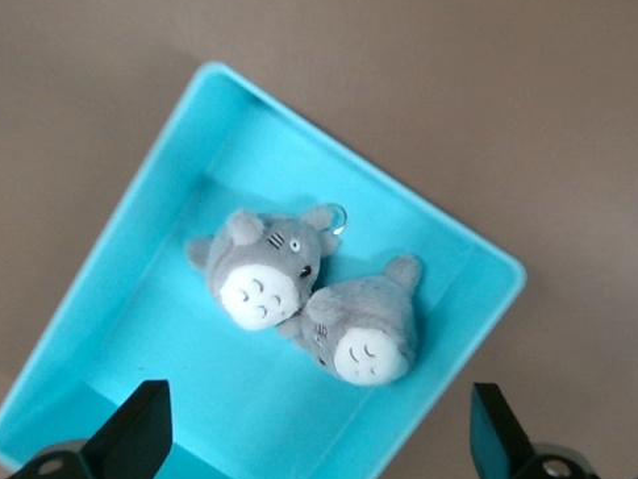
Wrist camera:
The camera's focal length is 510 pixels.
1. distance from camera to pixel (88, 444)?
123 millimetres
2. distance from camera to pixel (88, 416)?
449 millimetres
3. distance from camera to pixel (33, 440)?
406 millimetres
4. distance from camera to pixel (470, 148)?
398 millimetres
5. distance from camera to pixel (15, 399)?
375 millimetres
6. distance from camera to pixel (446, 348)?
359 millimetres
